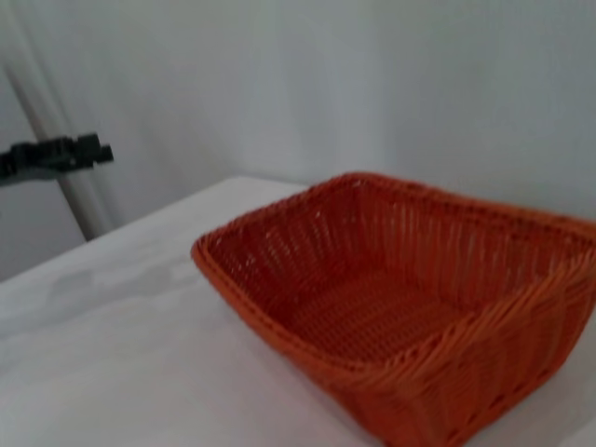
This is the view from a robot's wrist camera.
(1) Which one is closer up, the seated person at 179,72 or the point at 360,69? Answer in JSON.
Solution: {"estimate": null}
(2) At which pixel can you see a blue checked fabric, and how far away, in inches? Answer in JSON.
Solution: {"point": null, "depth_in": null}
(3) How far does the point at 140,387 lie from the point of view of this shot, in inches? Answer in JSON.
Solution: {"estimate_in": 20.5}
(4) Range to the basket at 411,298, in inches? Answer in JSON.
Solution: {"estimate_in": 21.1}
